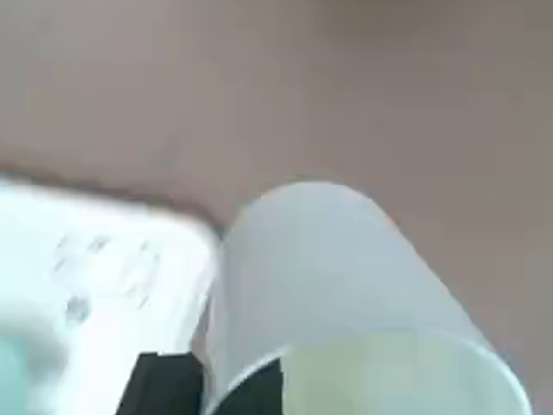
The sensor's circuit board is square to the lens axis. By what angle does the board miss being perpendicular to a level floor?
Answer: approx. 51°
